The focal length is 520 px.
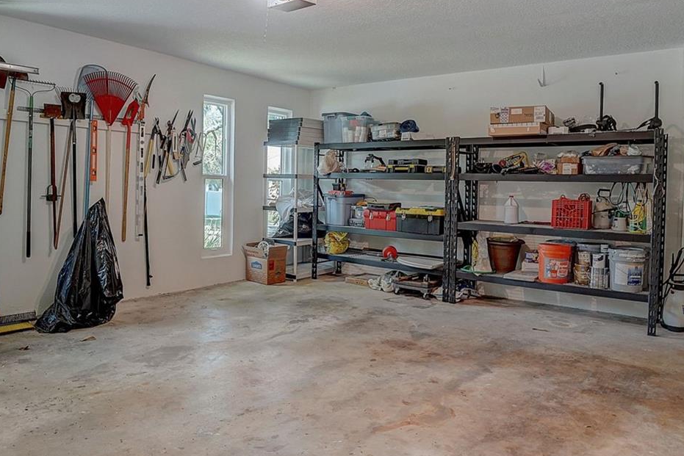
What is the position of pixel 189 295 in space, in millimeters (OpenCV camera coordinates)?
(-1710, 743, 5746)

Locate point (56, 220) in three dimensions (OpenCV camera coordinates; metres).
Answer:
(-2.67, -0.07, 4.71)

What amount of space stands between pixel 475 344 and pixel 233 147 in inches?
151

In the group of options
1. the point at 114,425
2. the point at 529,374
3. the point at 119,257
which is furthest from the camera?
the point at 119,257

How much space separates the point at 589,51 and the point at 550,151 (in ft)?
3.60

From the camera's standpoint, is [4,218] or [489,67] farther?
[489,67]

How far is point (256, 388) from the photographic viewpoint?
128 inches

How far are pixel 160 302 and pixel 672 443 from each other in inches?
175

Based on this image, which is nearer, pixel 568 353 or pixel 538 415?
pixel 538 415

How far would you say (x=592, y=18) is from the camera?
432 centimetres

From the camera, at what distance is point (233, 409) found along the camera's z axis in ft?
9.62

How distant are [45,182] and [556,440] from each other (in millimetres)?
4512

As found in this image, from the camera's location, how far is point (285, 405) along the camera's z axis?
300 cm

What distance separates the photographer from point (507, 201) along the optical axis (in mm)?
6150

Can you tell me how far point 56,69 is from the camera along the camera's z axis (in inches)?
182

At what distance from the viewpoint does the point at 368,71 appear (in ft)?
21.0

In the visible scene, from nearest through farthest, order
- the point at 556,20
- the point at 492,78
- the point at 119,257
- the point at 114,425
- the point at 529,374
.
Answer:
the point at 114,425, the point at 529,374, the point at 556,20, the point at 119,257, the point at 492,78

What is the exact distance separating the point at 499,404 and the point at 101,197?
4.08 metres

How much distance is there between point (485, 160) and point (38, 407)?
5.13m

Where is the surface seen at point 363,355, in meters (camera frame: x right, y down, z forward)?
(0.14, 0.94, 3.93)

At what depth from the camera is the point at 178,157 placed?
18.9 feet

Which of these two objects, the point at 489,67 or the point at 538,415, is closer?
the point at 538,415

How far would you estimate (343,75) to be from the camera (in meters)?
6.63
